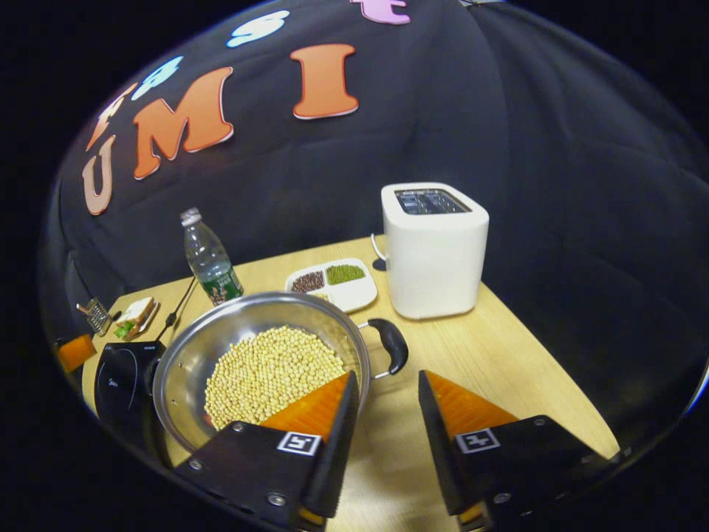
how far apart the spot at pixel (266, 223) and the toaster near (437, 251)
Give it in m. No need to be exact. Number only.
0.47
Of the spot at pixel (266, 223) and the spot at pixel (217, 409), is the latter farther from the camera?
no
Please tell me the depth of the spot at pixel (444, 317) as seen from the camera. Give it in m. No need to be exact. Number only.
0.30
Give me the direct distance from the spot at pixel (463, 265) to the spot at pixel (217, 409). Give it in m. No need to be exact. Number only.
0.34
